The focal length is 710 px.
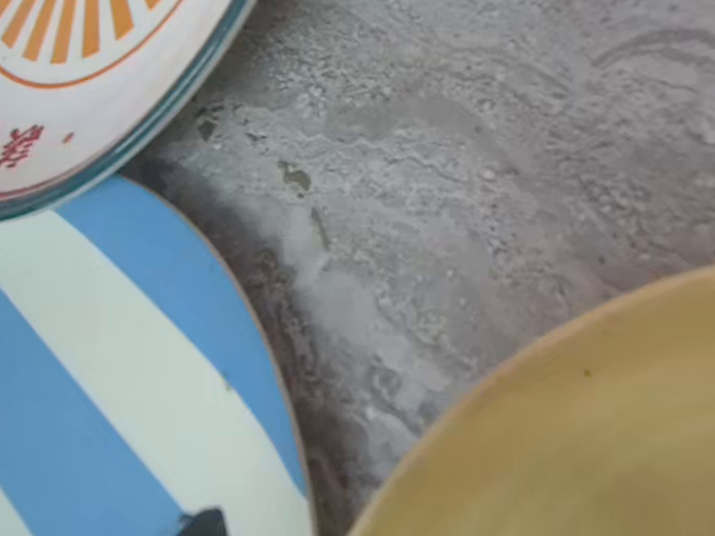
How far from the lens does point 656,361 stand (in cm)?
12.2

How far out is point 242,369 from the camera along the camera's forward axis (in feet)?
0.562

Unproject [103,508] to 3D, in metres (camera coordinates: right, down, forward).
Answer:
(-0.059, 0.052, 0.199)

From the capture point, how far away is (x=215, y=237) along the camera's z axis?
0.192 metres

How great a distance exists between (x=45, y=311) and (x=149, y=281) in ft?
0.136

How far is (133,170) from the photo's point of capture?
0.700 feet

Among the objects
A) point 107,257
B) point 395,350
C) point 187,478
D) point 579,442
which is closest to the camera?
point 579,442

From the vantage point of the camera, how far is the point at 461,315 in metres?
0.151

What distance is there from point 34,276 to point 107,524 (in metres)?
0.069

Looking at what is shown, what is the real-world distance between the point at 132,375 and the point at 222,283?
0.041 m

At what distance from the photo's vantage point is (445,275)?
6.05 inches

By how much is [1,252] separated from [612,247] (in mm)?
179

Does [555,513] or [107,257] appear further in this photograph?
[107,257]

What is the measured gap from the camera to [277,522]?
6.48 inches

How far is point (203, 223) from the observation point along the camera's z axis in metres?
0.195

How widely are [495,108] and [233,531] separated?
10.5 cm

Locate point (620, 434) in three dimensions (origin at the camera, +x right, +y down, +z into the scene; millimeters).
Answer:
(48, 27, 127)

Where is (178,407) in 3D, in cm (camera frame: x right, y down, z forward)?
(-4.0, 2.9, 18.7)

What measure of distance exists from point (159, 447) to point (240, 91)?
8.4 cm

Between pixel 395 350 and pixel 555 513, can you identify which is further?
pixel 395 350

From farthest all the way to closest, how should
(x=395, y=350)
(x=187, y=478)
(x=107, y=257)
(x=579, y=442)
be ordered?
(x=107, y=257) → (x=187, y=478) → (x=395, y=350) → (x=579, y=442)

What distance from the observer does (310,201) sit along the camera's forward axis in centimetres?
17.6

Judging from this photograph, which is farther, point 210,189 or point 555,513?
point 210,189
